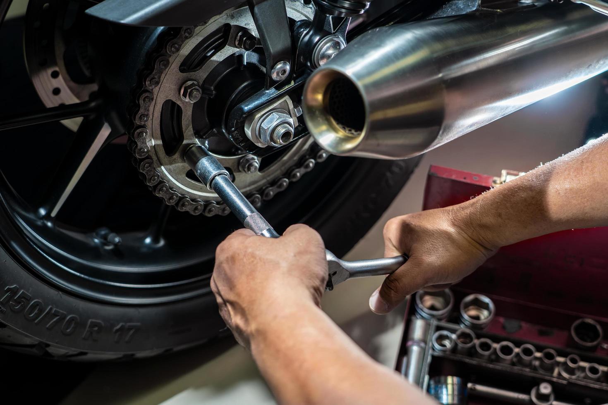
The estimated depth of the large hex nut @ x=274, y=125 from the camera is 38.4 inches.
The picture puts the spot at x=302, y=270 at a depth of 31.7 inches.
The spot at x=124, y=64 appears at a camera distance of 39.3 inches.
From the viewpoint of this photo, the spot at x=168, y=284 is 43.5 inches away.
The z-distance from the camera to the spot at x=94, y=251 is 42.6 inches.
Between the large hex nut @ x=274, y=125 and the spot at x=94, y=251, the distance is 10.2 inches.
